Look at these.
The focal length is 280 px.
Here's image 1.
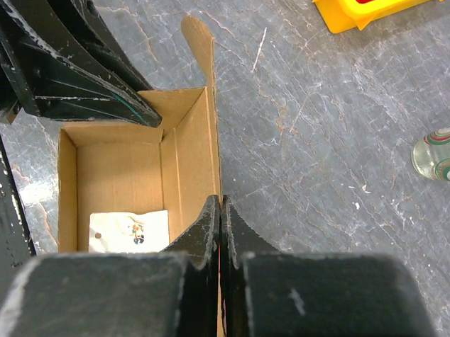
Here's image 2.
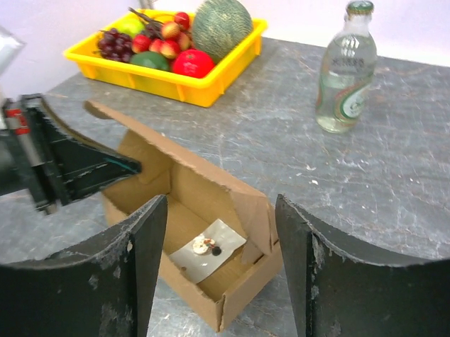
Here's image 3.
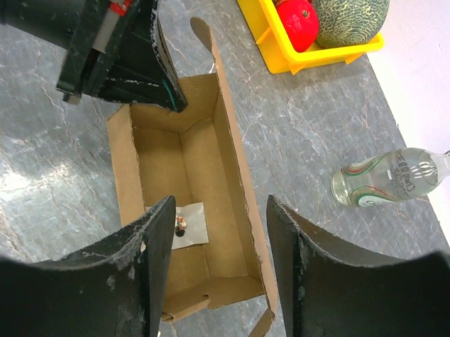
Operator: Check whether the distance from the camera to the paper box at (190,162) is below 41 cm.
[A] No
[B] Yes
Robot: B
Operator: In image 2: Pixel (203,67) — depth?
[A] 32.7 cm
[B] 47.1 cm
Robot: B
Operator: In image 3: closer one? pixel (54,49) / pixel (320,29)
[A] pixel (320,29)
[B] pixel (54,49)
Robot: B
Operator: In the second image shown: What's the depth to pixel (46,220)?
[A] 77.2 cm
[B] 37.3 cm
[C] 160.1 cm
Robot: B
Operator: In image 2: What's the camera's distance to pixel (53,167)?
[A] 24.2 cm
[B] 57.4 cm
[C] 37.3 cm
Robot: A
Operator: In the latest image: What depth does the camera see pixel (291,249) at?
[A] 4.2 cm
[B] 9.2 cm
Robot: B
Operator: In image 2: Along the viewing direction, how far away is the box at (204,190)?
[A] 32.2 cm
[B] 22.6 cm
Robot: A
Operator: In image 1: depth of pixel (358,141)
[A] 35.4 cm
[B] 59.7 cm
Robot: A
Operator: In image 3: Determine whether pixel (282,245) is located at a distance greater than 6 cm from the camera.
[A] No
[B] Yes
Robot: B
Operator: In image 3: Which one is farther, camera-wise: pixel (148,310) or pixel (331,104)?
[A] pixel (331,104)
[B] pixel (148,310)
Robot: A
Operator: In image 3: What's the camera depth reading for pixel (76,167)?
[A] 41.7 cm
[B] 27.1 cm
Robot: B
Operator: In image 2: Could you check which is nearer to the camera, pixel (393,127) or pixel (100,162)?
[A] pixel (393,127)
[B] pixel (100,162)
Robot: B
